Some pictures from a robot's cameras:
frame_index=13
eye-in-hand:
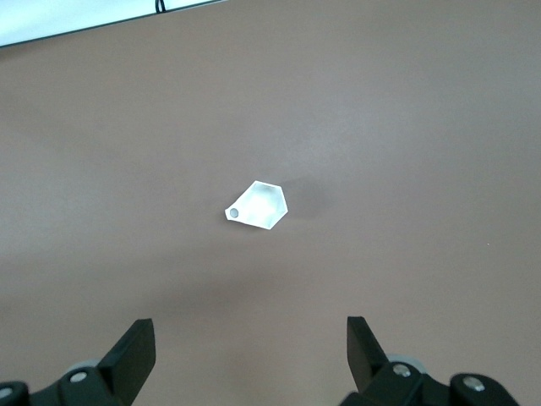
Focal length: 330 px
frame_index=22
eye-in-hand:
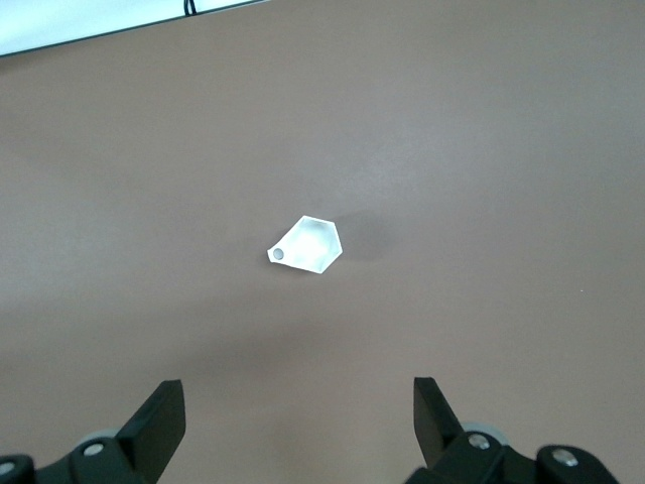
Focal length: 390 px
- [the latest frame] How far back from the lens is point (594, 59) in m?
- 0.624 meters
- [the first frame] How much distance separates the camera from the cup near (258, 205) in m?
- 0.630 meters
